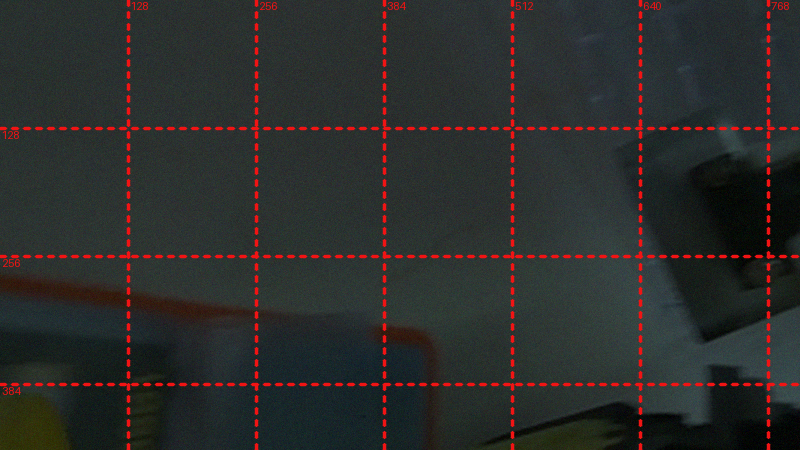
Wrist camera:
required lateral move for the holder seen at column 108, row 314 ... Left.
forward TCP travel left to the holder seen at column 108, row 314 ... 6.6 cm.
